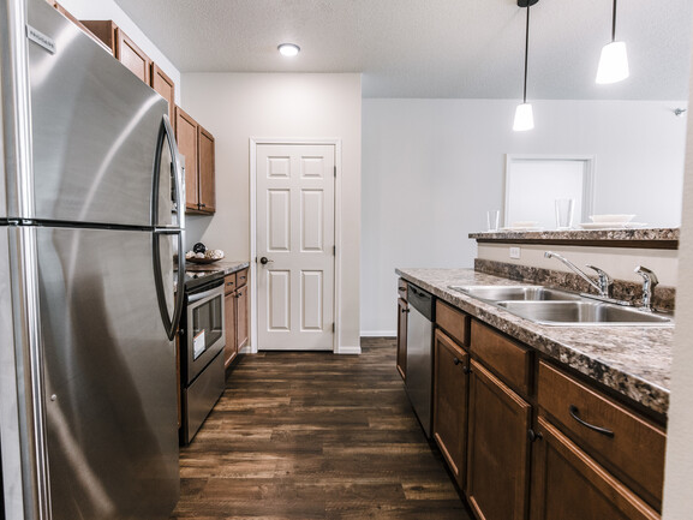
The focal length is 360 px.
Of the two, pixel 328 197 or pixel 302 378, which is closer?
pixel 302 378

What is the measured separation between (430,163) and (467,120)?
0.69m

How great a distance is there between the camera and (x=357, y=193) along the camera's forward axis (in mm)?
3661

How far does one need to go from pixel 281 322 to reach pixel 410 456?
81.0 inches

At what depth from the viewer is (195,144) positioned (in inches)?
120

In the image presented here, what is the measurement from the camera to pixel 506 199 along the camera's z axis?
4.43 metres

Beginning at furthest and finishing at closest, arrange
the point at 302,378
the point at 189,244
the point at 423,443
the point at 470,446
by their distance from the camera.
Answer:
1. the point at 189,244
2. the point at 302,378
3. the point at 423,443
4. the point at 470,446

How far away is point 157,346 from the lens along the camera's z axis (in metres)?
1.30

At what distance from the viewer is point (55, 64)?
0.79 metres

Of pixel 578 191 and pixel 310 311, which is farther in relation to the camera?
pixel 578 191

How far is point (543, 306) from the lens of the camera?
1579 mm

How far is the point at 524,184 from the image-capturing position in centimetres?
452

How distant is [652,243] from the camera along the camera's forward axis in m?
1.37

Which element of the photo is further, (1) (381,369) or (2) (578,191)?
(2) (578,191)

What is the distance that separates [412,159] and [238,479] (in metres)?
3.69

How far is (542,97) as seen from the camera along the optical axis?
172 inches

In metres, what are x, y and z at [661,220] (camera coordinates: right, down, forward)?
(3.83, -0.48, 4.56)

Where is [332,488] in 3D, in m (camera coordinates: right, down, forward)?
(-0.07, 1.08, 1.70)

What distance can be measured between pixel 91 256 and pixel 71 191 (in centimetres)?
18

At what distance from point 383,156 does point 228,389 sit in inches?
120

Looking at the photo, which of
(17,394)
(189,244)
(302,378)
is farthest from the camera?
(189,244)

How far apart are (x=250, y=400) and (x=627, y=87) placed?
16.4 feet

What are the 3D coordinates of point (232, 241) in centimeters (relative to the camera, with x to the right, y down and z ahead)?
(-118, -19, 365)
